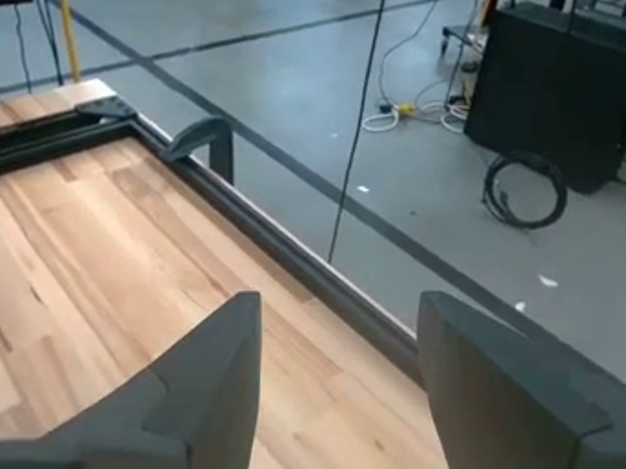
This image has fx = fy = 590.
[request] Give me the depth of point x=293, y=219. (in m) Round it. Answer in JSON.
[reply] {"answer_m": 2.0}
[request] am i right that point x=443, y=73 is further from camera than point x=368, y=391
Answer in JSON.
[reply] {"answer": true}
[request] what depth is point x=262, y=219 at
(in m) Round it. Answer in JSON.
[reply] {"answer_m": 0.6}
